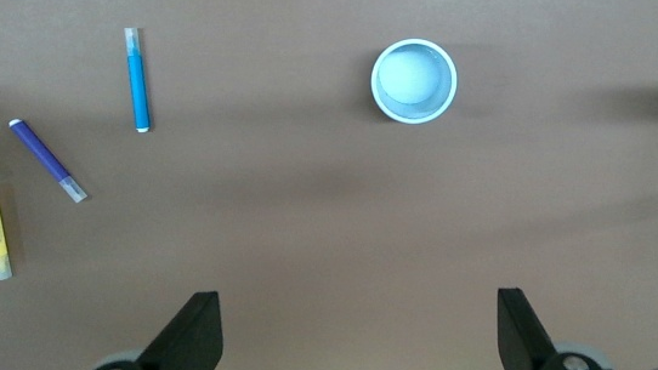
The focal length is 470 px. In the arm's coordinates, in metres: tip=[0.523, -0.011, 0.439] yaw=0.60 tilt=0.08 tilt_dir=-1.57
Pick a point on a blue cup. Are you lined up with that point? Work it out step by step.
Blue cup: pixel (413, 79)
Where the gripper would land: (395, 110)
Error right in the image ≈ 0.023 m
Error up in the image ≈ 0.040 m
Image right, in the arm's axes = (cos(yaw), sin(yaw)) = (cos(0.60), sin(0.60)) = (0.825, 0.565)
Image up, in the arm's axes = (-sin(yaw), cos(yaw)) = (-0.565, 0.825)
Move = error right * image right + error up * image up = 0.023 * (0.825, 0.565) + 0.040 * (-0.565, 0.825) = (-0.004, 0.046) m
Goal = tip + move = (0.523, -0.011) + (-0.004, 0.046) = (0.519, 0.035) m
Distance to move = sqrt((-0.004)^2 + 0.046^2) = 0.046 m
Lined up (within 0.02 m)? 0.046 >= 0.02, so no
